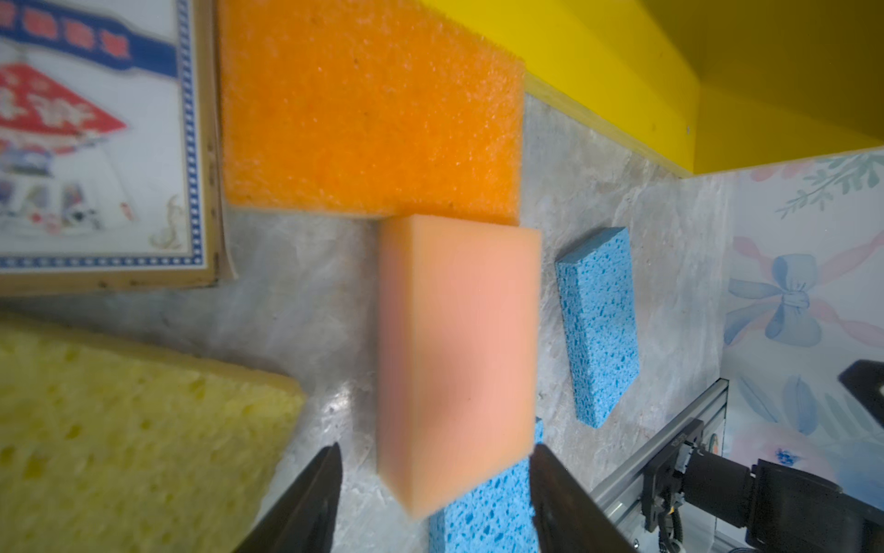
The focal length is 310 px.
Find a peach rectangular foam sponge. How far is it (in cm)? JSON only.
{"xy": [458, 269], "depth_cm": 11.2}
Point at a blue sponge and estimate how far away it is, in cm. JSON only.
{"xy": [594, 273], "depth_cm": 20.3}
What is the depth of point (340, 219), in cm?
11.3
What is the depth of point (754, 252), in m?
0.553
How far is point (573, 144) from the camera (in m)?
0.204
